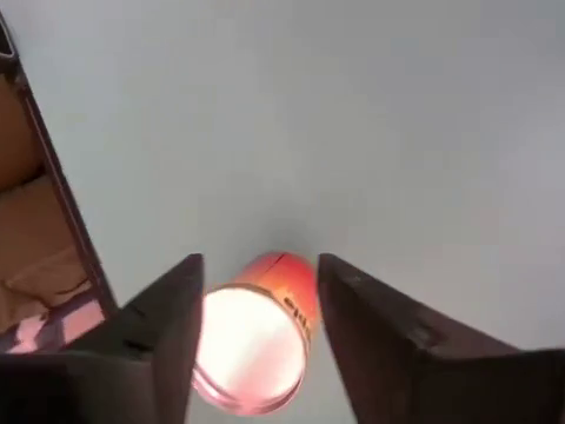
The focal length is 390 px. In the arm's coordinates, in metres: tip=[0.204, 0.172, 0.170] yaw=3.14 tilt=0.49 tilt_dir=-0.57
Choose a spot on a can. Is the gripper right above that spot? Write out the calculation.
Can: at (260, 319)
Spot straight below the gripper: (352, 214)
Gap right in the image ≈ -0.031 m
Gap up in the image ≈ -0.046 m
Image right, in the arm's axes = (cos(yaw), sin(yaw)) = (cos(3.14), sin(3.14)) = (-1.000, 0.002)
Image up, in the arm's axes = (-sin(yaw), cos(yaw)) = (-0.002, -1.000)
Move = gap right × image right + gap up × image up = -0.031 × (-1.000, 0.002) + (-0.046) × (-0.002, -1.000) = (0.031, 0.046) m
Goal = tip + move = (0.204, 0.172) + (0.031, 0.046) = (0.235, 0.218) m
Length of the move = √(0.031² + 0.046²) = 0.055 m
Lined up (within 0.02 m)? 0.055 ≥ 0.02, so no
